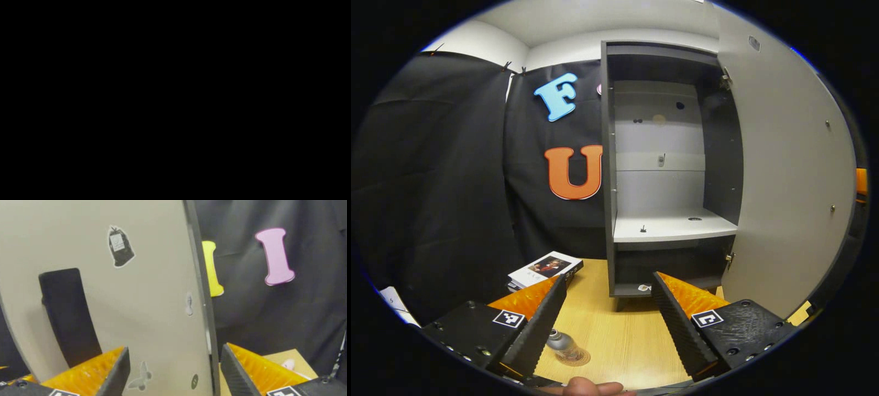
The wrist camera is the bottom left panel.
Of the pair pixel column 67, row 381 and pixel column 301, row 276, the one farther out is pixel column 301, row 276.
In the real scene, pixel column 67, row 381 and pixel column 256, row 274 are separated by 99.7 cm, point to point.
Measured from the camera, pixel column 310, row 328 is 89.8 cm away.
The segment joining pixel column 310, row 328 and pixel column 244, row 290 has a length of 48.7 cm.
The depth of pixel column 279, row 221 is 88.0 cm.
Looking at pixel column 244, row 290 and pixel column 172, row 237, the one further back is pixel column 244, row 290.
The distance between the camera and pixel column 256, row 274 comes out to 94.0 cm.
